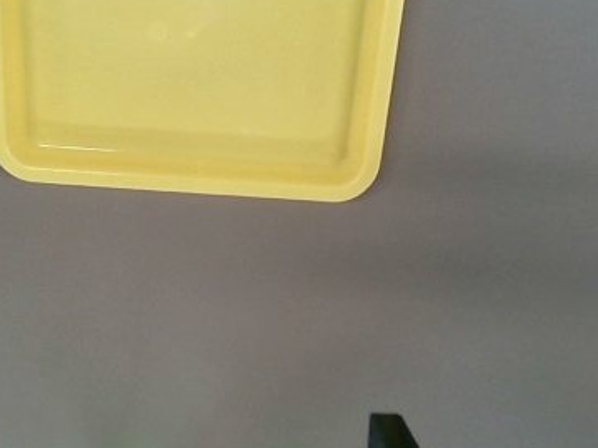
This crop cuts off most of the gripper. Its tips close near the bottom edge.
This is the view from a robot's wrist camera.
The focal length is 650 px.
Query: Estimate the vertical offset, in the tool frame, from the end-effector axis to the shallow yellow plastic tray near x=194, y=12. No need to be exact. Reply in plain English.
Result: In the gripper frame, the vertical correction needed to align with the shallow yellow plastic tray near x=194, y=12 is 17 cm up.
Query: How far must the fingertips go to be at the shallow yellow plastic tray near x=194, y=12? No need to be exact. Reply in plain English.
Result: The straight-line distance between the gripper tips and the shallow yellow plastic tray is 43 cm.
